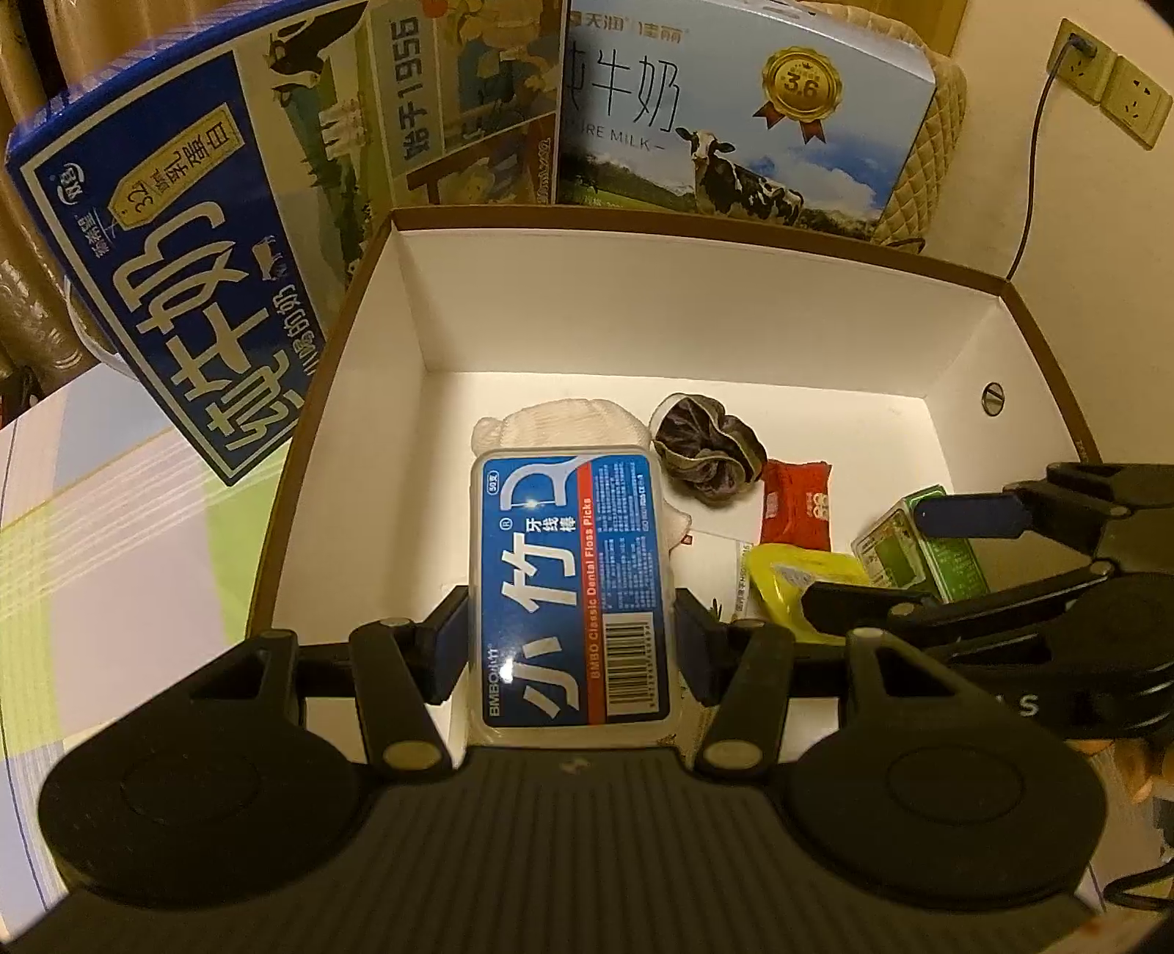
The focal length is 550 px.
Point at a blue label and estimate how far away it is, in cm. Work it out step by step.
Location: (572, 604)
Endpoints: (480, 593), (660, 587)
Span in the image = sqrt((660 - 480)^2 + (593 - 587)^2) = 180 px
Actual span ≈ 4.6 cm
Depth = focal length * actual span / span in the image = 550 * 4.6 / 180 = 14.1 cm
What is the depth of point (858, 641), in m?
0.088
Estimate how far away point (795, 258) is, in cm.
23.7
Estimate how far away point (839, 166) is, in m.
0.261
